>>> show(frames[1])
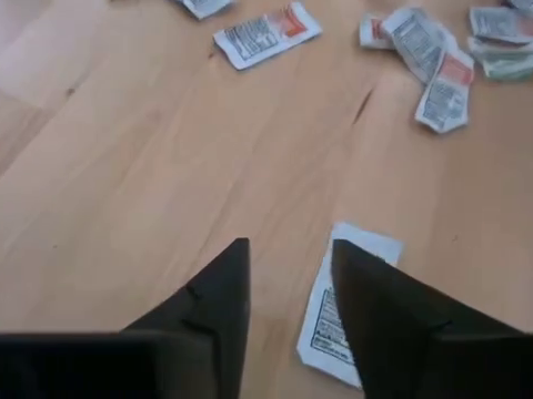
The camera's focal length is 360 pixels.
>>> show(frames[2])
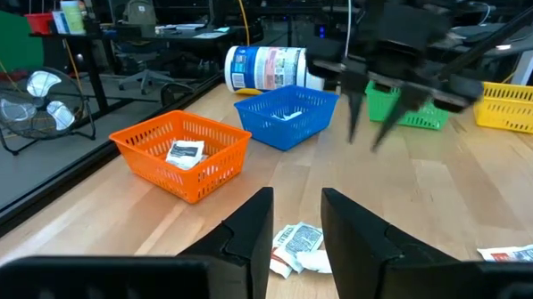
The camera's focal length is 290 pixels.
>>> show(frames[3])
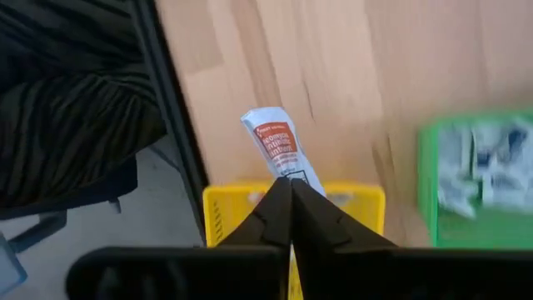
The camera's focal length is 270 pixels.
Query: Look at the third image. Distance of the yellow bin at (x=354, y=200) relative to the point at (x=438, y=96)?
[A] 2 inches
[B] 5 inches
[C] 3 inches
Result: [B]
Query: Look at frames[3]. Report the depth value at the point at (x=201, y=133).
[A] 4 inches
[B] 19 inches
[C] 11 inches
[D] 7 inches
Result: [C]
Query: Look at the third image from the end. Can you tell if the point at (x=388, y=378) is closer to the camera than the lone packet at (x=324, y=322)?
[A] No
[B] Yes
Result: [B]
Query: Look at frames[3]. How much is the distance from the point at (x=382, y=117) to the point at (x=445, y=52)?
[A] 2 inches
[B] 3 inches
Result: [B]
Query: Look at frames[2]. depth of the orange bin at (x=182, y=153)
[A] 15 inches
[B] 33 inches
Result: [A]
